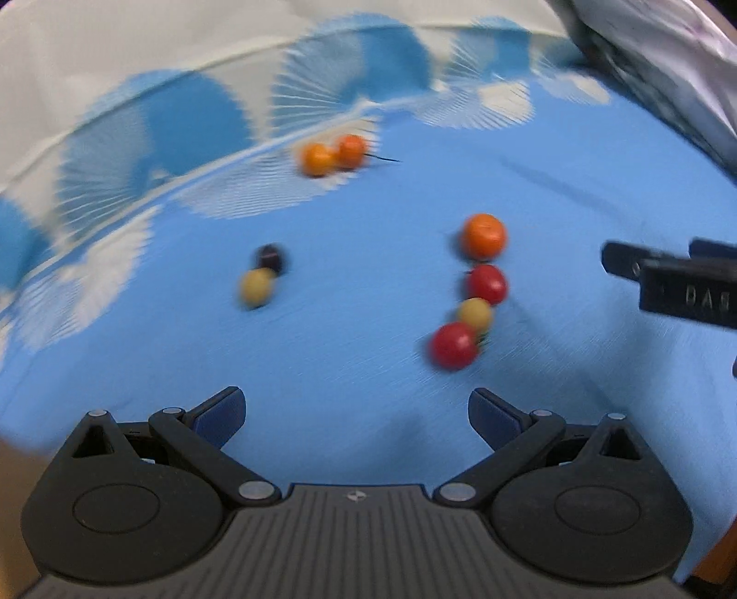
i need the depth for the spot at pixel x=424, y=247 11.0 inches
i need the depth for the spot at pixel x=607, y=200 11.6 inches
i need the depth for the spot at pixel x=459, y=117 15.9 inches
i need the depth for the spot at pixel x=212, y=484 2.4 inches
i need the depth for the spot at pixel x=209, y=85 12.4 inches
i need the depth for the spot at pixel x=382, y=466 7.4 inches
